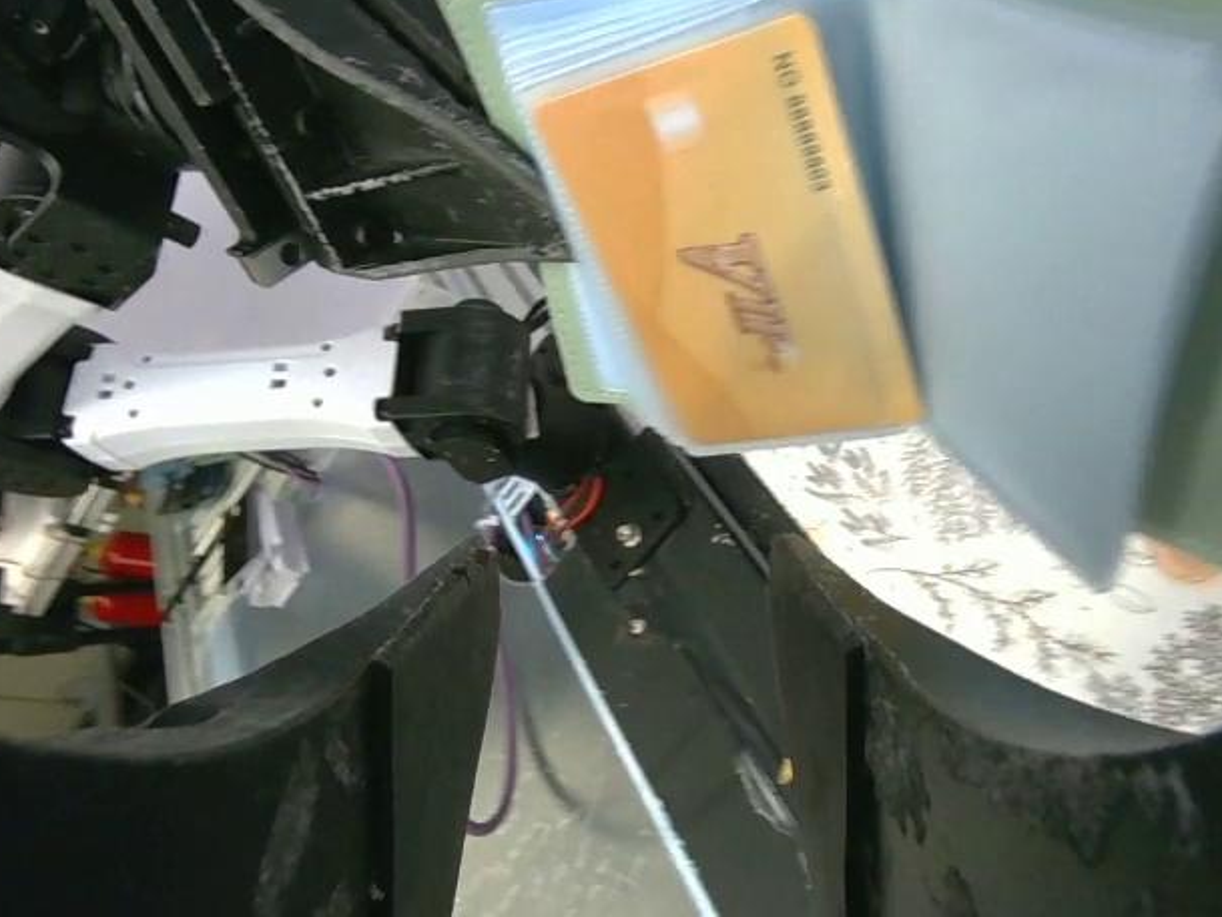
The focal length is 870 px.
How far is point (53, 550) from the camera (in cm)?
120.7
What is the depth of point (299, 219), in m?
0.223
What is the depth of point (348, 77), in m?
0.185
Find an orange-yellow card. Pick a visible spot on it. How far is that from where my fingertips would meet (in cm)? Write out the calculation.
Where the fingertips would meet: at (631, 552), depth ≈ 14.9 cm
Orange-yellow card: at (695, 145), depth ≈ 15.4 cm
Ahead = object depth - fingertip depth = 15.4 - 14.9 = 0.5 cm
Right of the fingertips ≈ 1.1 cm
Down from the fingertips ≈ -7.1 cm
Distance = sqrt(ahead^2 + right^2 + down^2) = sqrt(0.5^2 + 1.1^2 + (-7.1)^2) = 7.2 cm
